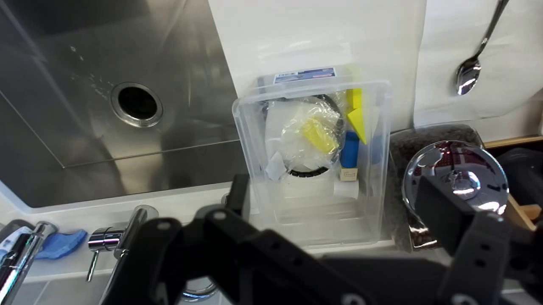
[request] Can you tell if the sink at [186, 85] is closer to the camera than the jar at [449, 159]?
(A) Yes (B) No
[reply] B
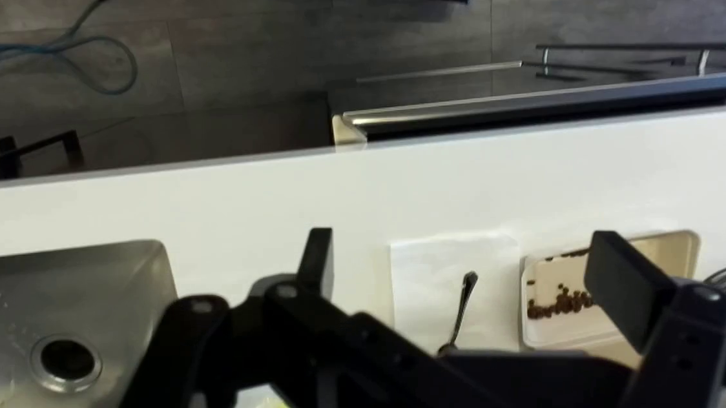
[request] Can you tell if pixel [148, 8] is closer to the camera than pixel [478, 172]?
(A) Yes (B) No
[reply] B
